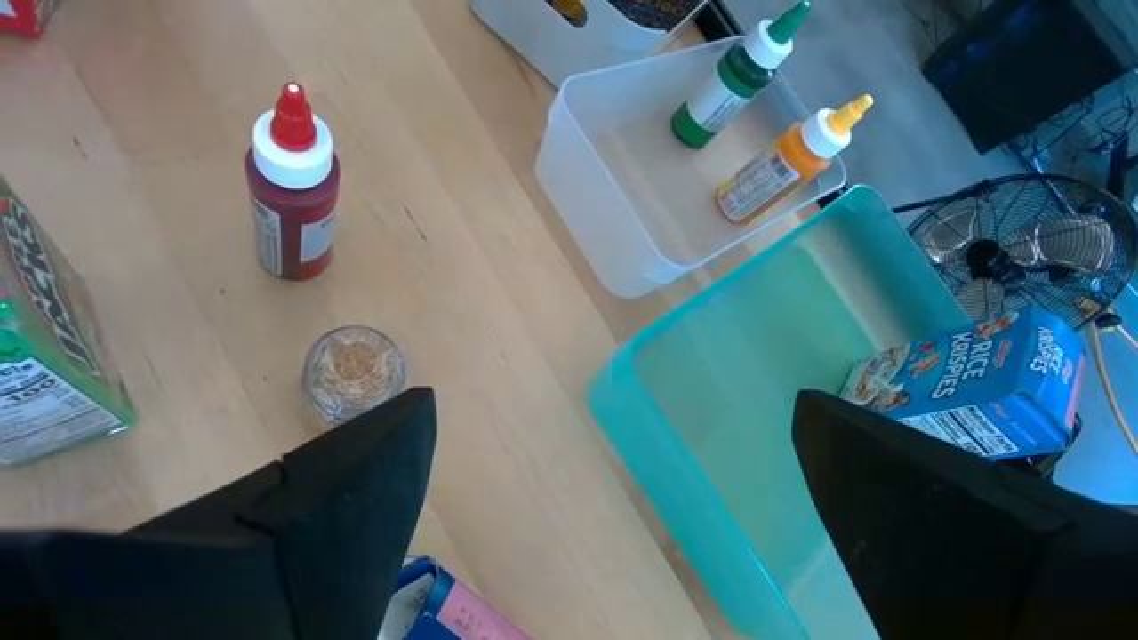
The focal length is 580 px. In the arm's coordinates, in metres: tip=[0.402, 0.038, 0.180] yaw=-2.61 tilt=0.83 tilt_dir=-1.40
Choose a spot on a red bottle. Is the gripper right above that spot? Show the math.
Red bottle: pixel (292, 184)
Going straight down, the gripper lands at: (441, 502)
Offset right in the picture ≈ -0.081 m
Offset up in the picture ≈ 0.103 m
Picture right, in the arm's axes = (cos(yaw), sin(yaw)) = (cos(-2.61), sin(-2.61)) = (-0.862, -0.507)
Picture up, in the arm's axes = (-sin(yaw), cos(yaw)) = (0.507, -0.862)
Move = offset right * picture right + offset up * picture up = -0.081 * (-0.862, -0.507) + 0.103 * (0.507, -0.862) = (0.122, -0.048) m
New position = tip + move = (0.402, 0.038) + (0.122, -0.048) = (0.524, -0.010) m
Distance to move = sqrt(0.122^2 + (-0.048)^2) = 0.131 m
Lined up (within 0.02 m)? 0.131 >= 0.02, so no
